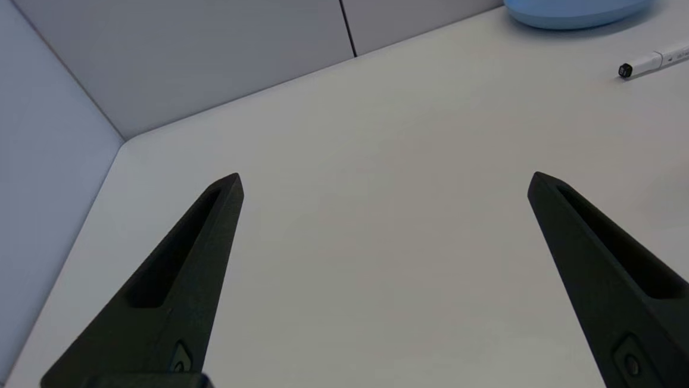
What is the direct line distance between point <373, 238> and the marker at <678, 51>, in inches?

Close to 14.5 in.

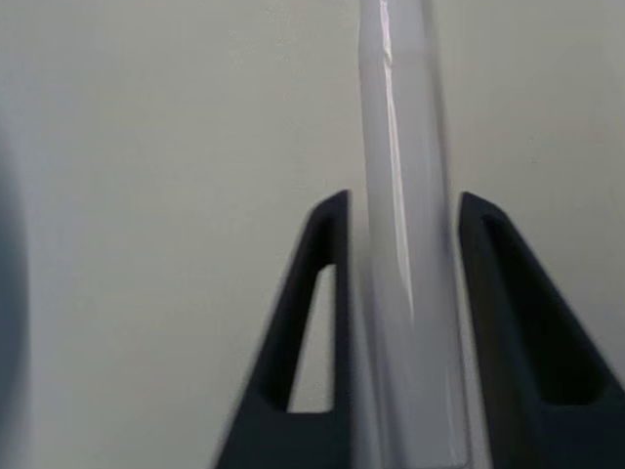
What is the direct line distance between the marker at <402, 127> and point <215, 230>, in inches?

Close to 2.1 in.

